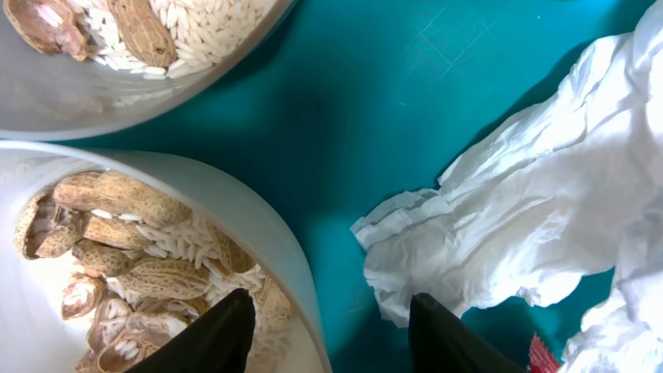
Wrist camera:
> distance from camera to the spot at pixel x=634, y=258 (cm)? Just the number.
7.3
> Compared to the spot at pixel x=165, y=348, how much farther from the lens is the spot at pixel x=614, y=78 (cm)? Just the number.
2.2
> Under 20 cm from the camera, the spot at pixel x=45, y=334? Return a boolean.
true
> Guess how far the spot at pixel x=300, y=178 is from the lens. Measure in cm. Just the number.
10.6
> Camera distance of the spot at pixel x=172, y=228 (cm)? Just the number.
10.2
> How far does the camera sit from the spot at pixel x=551, y=276 (cm)? Just the number.
8.8
